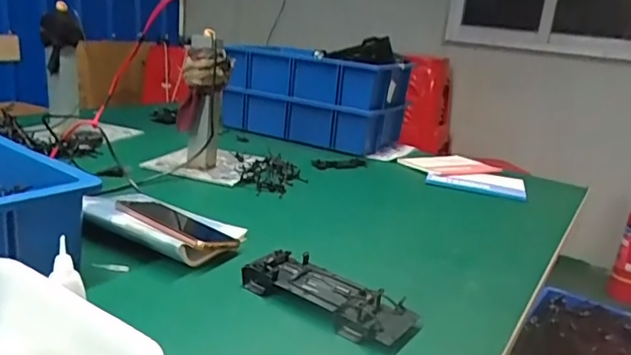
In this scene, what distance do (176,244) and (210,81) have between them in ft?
1.305

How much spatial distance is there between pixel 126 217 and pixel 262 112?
0.690 m

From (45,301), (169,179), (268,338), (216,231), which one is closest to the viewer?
(45,301)

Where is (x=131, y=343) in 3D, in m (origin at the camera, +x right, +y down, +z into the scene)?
(-0.138, 0.125, 0.386)

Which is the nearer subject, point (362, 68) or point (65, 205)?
point (65, 205)

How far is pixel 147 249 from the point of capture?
62.9 centimetres

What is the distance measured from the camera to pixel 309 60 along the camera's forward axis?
3.970ft

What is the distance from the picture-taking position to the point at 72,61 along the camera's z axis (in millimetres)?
1062

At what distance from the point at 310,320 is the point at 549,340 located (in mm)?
1069

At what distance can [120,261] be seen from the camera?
23.91 inches

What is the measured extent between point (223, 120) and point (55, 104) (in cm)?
40.1

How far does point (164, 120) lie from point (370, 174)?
550mm

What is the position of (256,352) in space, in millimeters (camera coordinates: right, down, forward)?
(-55, 162, 478)

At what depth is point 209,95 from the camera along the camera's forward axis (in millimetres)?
912

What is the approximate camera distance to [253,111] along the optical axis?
1.304 m

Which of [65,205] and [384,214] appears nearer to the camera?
[65,205]

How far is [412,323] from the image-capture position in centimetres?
53.4

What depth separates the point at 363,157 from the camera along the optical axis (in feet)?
3.946

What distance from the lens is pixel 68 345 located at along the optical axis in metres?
0.419

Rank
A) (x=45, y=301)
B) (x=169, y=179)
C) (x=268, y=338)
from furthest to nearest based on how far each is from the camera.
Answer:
1. (x=169, y=179)
2. (x=268, y=338)
3. (x=45, y=301)

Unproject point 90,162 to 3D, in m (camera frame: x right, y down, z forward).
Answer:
(-0.441, -0.030, 1.005)

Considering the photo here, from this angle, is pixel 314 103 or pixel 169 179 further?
pixel 314 103

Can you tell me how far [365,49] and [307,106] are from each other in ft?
0.635
